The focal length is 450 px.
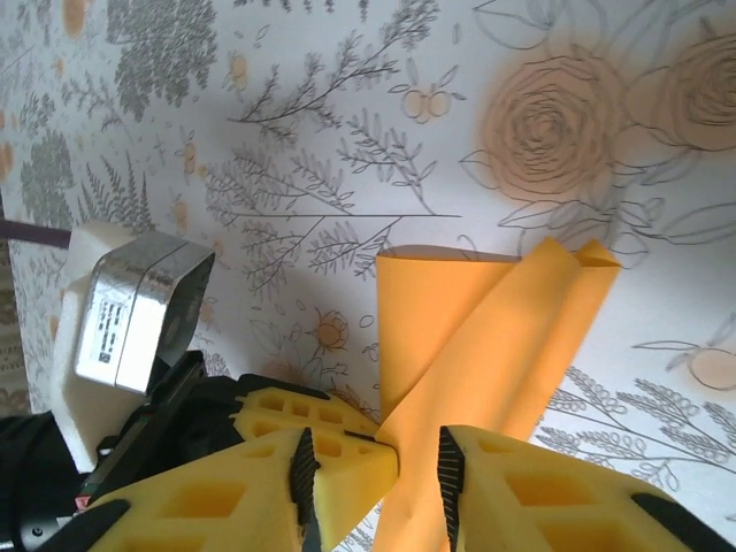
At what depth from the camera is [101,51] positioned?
1.005 feet

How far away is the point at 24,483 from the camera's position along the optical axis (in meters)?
0.16

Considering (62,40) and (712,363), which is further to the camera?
(62,40)

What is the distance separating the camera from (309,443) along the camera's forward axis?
8.8cm

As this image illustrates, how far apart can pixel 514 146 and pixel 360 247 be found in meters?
0.07

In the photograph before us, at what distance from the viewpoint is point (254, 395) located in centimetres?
18.1

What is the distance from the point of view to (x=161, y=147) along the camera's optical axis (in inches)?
10.69

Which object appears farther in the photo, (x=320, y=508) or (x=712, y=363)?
(x=320, y=508)

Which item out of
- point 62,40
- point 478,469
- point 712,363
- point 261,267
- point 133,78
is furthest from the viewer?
point 62,40

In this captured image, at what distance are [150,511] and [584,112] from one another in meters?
0.13

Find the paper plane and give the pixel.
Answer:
(483,334)

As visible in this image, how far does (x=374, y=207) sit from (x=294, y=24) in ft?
0.29

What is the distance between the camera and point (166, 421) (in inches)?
6.28

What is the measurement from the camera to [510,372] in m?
0.13

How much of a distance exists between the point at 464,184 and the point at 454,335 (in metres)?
0.05

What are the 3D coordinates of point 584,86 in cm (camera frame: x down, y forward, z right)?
(-5.2, 12.2, 5.9)

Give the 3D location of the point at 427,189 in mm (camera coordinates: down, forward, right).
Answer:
(-30, 158, 20)

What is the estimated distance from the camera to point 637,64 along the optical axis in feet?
0.38
